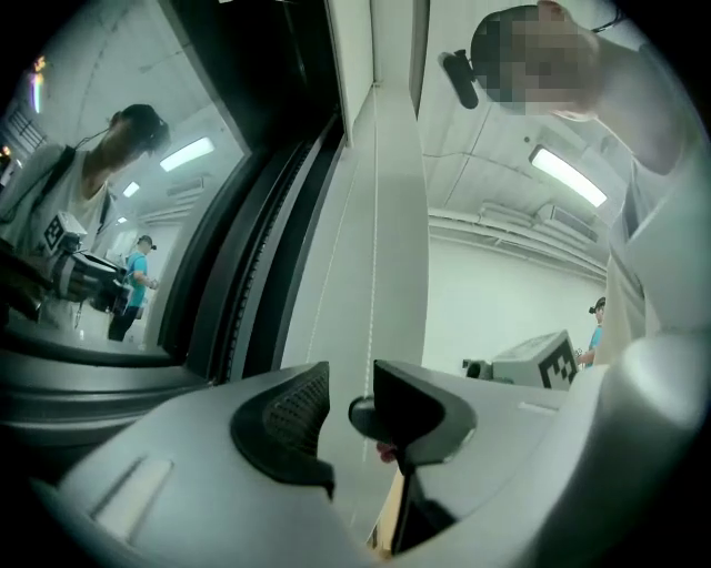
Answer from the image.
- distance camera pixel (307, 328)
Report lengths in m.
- 0.274m.
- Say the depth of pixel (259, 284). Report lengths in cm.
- 24.0cm.
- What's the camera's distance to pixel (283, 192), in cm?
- 27.4cm.
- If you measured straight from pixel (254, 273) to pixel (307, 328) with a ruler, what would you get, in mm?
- 124mm.
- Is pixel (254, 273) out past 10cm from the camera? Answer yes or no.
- Yes.
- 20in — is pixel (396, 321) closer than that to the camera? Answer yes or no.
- Yes.
